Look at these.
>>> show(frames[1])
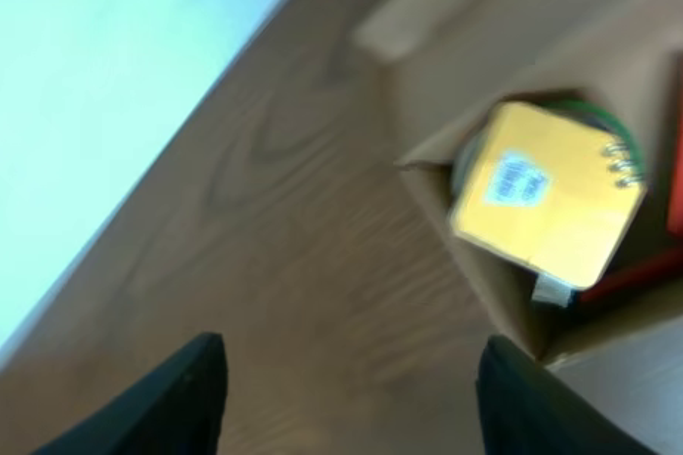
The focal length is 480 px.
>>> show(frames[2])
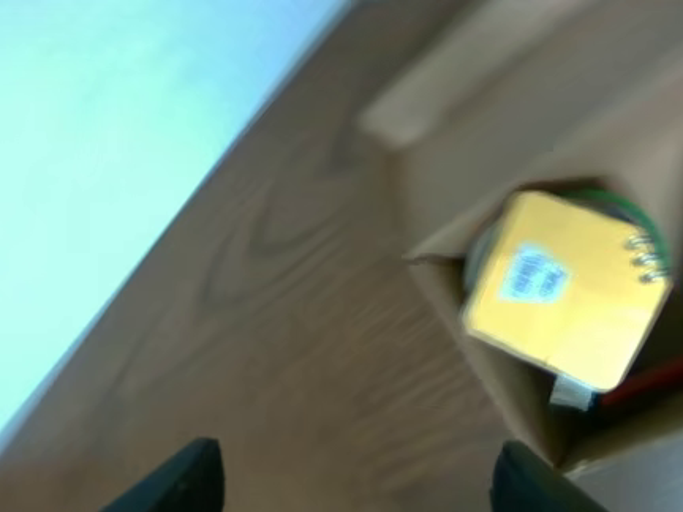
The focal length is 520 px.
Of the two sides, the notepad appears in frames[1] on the right.
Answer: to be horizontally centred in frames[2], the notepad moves left.
